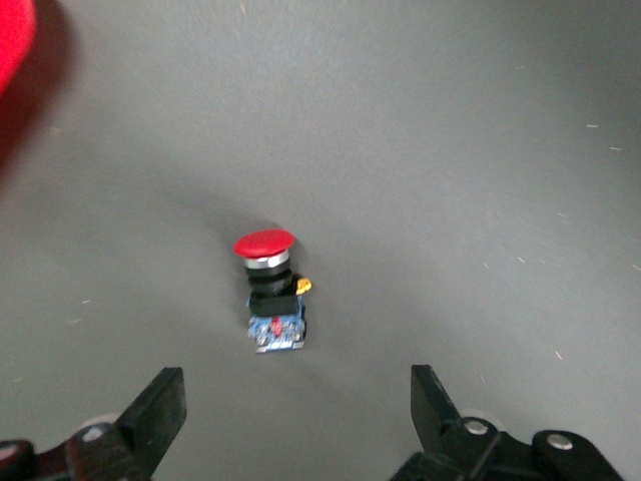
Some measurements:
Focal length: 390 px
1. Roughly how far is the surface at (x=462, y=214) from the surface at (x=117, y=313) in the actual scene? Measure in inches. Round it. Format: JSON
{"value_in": 10}
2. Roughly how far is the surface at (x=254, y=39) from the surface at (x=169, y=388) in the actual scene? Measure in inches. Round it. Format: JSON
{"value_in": 8}
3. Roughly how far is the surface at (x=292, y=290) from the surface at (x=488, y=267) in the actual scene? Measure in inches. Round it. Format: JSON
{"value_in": 5}
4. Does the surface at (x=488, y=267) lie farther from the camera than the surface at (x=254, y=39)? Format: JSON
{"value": true}
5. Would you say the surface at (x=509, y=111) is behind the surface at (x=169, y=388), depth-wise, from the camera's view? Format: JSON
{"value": true}
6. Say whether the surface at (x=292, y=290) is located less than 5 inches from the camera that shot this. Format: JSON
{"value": false}
